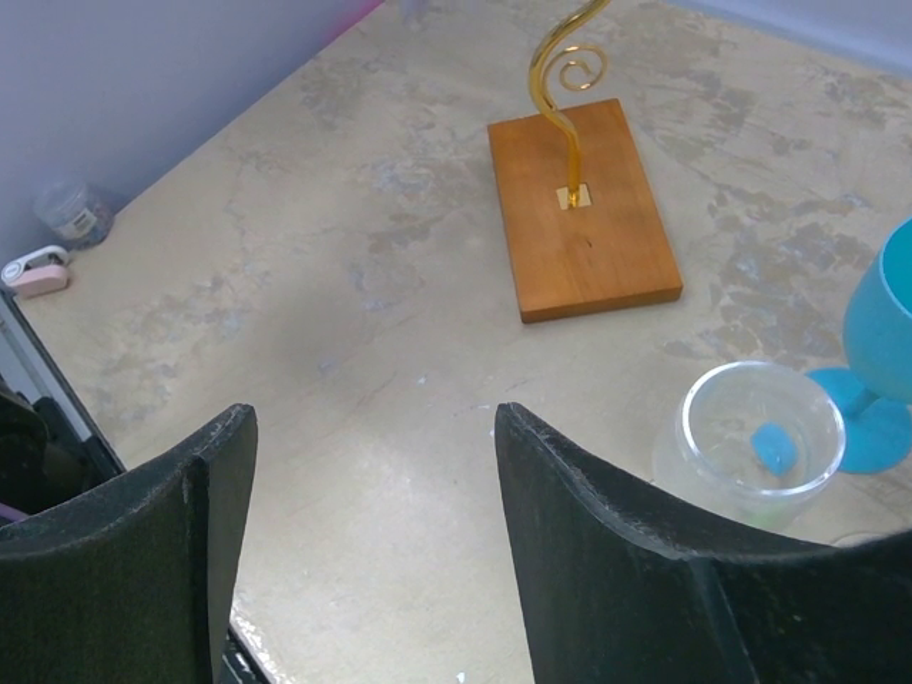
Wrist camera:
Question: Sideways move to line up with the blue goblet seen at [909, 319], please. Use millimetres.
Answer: It comes to 230 mm to the right.

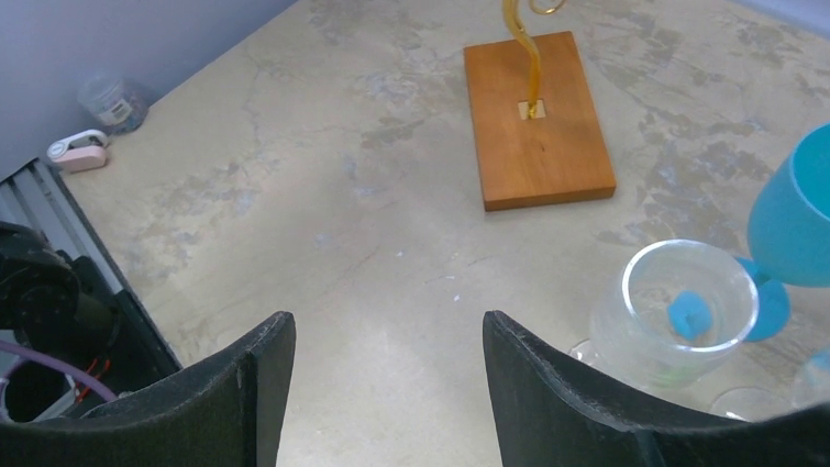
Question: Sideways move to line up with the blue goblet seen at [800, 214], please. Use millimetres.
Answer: It comes to 218 mm to the right.

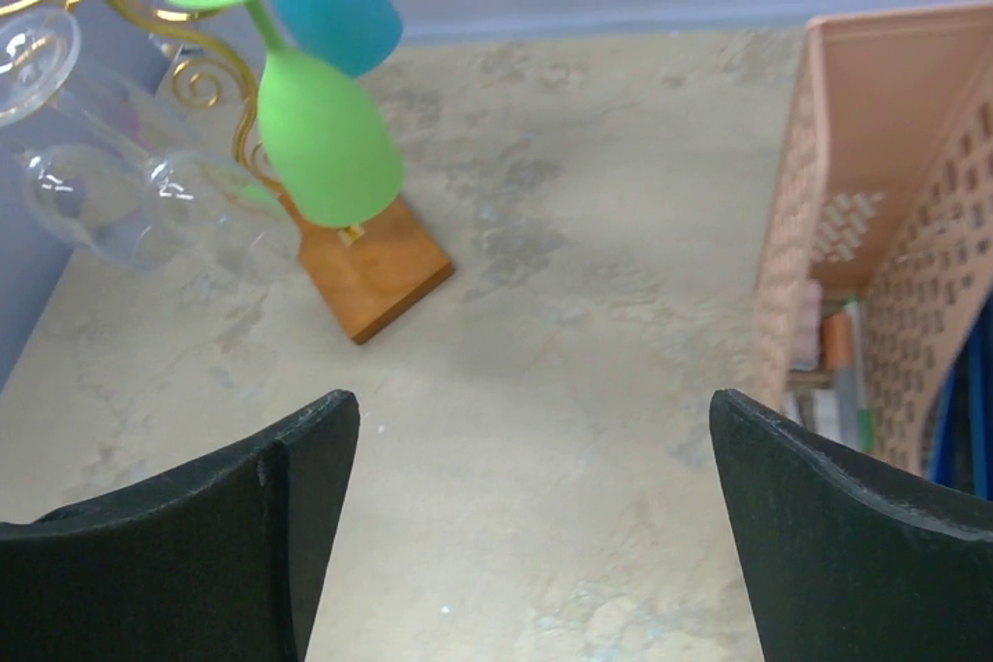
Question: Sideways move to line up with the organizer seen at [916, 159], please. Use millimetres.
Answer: It comes to 209 mm to the right.

